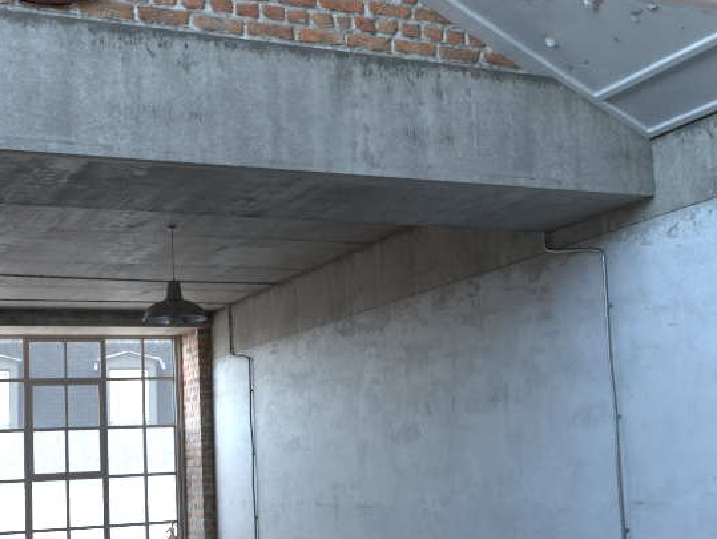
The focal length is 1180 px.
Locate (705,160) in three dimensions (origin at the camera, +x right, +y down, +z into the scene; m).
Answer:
(1.96, -0.62, 6.68)

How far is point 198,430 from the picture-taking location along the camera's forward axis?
14306mm

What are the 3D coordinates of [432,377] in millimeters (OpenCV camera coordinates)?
(598, 866, 9433)

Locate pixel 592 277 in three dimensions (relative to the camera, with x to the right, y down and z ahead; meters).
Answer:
(1.51, 0.05, 7.59)

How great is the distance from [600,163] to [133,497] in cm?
933

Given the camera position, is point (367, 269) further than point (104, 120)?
Yes

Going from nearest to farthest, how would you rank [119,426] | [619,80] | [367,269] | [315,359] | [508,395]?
[619,80] < [508,395] < [367,269] < [315,359] < [119,426]

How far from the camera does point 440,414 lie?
9.30m

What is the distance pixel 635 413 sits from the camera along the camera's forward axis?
7.15m

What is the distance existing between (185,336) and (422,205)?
27.4 feet

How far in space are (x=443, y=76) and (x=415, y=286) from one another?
11.2ft

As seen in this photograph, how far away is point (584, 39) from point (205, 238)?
176 inches

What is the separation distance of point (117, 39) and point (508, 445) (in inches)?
165

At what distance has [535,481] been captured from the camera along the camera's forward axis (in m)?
8.09

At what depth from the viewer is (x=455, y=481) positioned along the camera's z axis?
9.06 m

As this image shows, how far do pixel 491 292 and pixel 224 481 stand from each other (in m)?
6.26

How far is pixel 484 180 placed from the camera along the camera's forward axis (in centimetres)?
655

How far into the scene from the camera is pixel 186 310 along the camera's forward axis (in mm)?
9187

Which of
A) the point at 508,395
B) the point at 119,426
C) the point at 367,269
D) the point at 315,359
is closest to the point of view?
the point at 508,395

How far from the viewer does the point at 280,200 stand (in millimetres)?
6701

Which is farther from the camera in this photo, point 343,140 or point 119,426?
point 119,426

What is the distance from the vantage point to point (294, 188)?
644 centimetres

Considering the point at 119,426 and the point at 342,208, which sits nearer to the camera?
the point at 342,208
